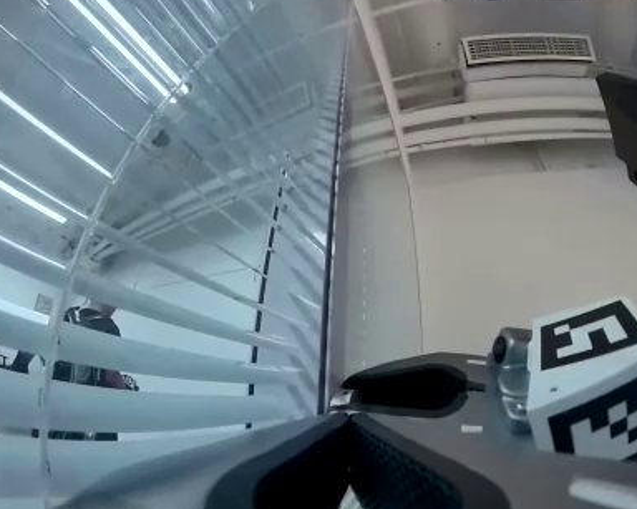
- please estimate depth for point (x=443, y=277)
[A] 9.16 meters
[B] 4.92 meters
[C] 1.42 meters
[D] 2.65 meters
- [C] 1.42 meters
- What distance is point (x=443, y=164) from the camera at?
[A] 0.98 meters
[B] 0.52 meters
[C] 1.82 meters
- [C] 1.82 meters
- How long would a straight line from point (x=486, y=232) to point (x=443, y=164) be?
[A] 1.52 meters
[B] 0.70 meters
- [B] 0.70 meters
